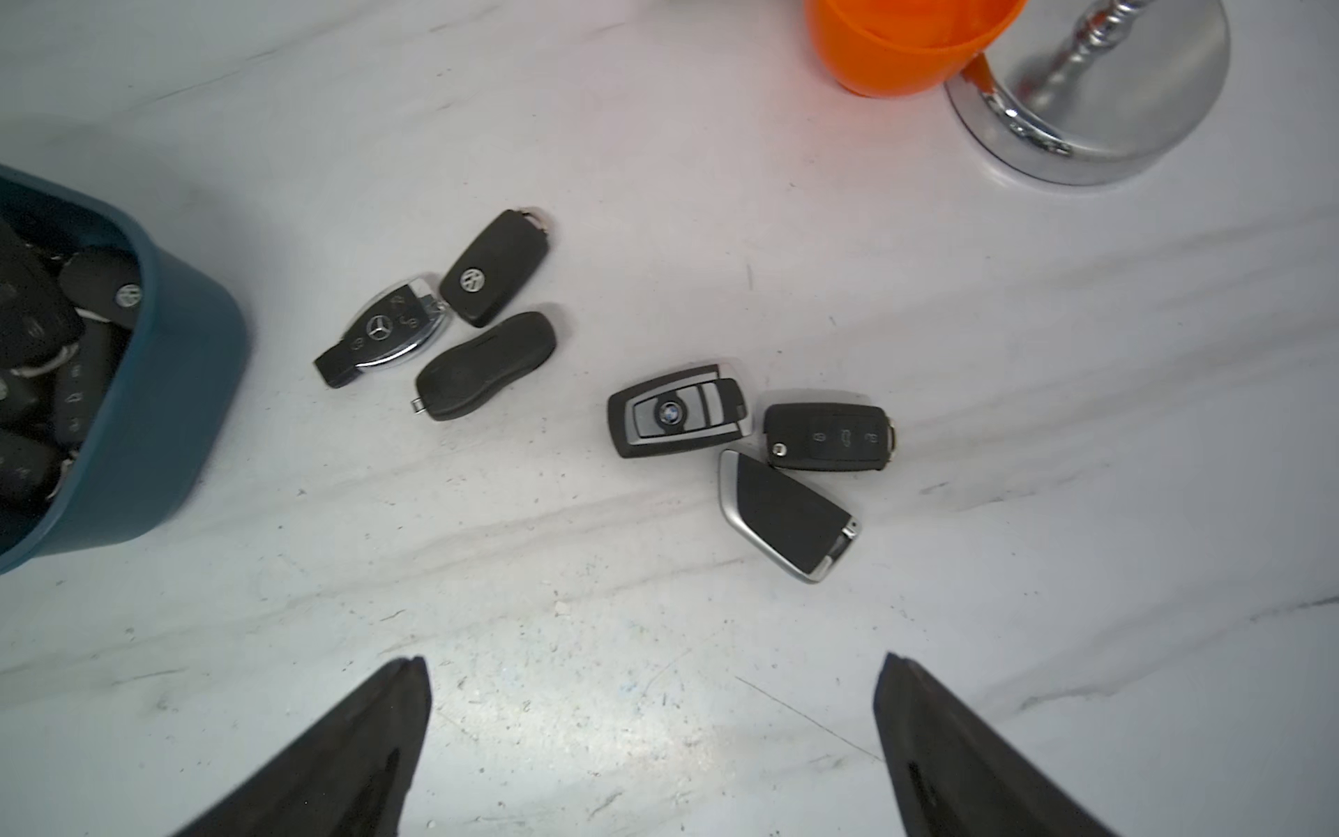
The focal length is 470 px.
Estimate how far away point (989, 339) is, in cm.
26.6
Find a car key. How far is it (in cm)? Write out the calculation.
Pixel: (476, 367)
Endpoints: (466, 342), (498, 391)
Size in the image = sqrt((498 - 466)^2 + (391 - 342)^2) = 59 px
Actual size ≈ 3.1 cm
Distance from the camera = focal length * actual size / size in the image = 470 * 3.1 / 59 = 24.7 cm
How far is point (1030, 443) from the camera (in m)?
0.256
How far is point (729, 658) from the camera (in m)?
0.242
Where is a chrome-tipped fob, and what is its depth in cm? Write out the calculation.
Pixel: (397, 323)
Endpoints: (317, 368), (439, 298)
Size in the image = sqrt((439 - 317)^2 + (368 - 298)^2) = 141 px
Actual size ≈ 7.5 cm
Distance from the camera = focal length * actual size / size in the image = 470 * 7.5 / 141 = 25.0 cm
